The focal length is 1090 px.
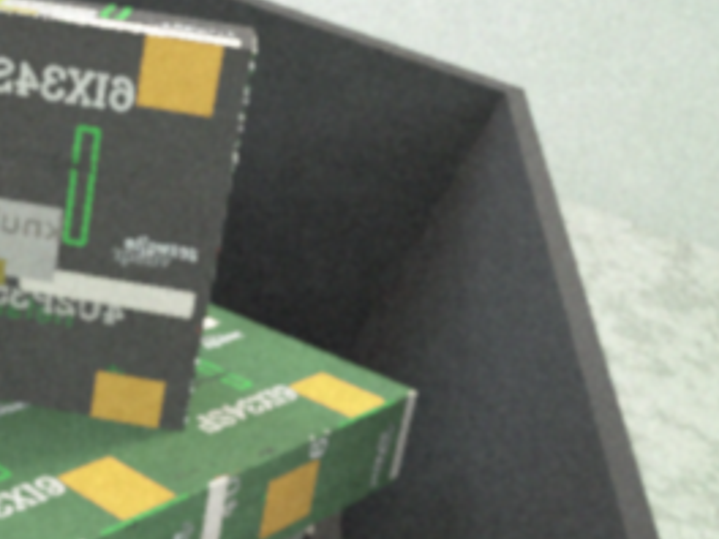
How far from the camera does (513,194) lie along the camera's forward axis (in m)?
0.567

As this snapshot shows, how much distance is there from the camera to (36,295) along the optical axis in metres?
0.396

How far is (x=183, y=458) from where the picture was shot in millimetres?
399

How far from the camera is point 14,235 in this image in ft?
1.272

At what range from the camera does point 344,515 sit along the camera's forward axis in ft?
2.075

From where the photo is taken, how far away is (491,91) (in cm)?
62.5

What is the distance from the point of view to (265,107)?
623 millimetres
